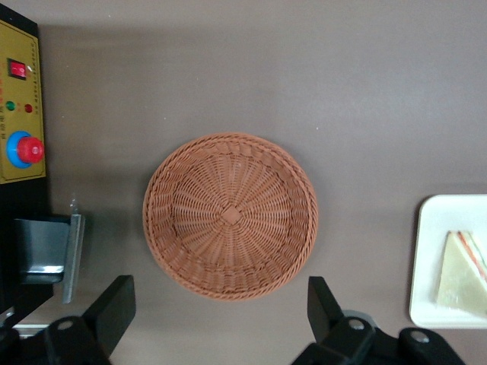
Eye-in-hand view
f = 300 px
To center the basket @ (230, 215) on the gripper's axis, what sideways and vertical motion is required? left 1.2 centimetres, down 6.1 centimetres
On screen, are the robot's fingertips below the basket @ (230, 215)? yes
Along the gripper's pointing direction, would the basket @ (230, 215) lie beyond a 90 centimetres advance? no
